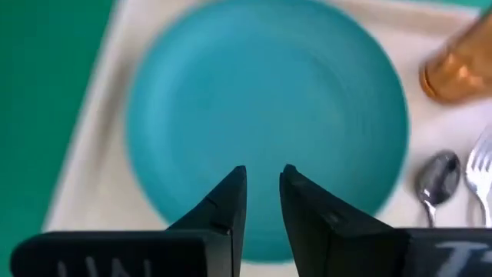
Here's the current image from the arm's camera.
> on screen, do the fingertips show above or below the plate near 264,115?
The fingertips appear below the plate near 264,115 in the picture.
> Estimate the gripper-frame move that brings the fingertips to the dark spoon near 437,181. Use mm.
You'd move 172 mm right, 65 mm down and 110 mm forward.
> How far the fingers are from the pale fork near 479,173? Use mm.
255 mm.
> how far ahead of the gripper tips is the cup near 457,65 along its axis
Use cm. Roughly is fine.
Around 13 cm to go.
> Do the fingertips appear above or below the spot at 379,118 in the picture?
The fingertips appear below the spot at 379,118 in the picture.
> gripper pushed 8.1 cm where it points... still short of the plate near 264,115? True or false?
True
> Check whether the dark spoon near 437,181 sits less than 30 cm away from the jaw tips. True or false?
True
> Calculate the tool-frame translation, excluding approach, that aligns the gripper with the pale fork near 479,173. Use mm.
To center the pale fork near 479,173 on the tool axis, the gripper moves 218 mm right and 62 mm down.
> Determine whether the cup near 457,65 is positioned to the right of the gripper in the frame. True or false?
True
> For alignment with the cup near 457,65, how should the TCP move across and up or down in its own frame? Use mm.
The alignment correction needed for the cup near 457,65 in the gripper's own frame is 180 mm right and 39 mm up.
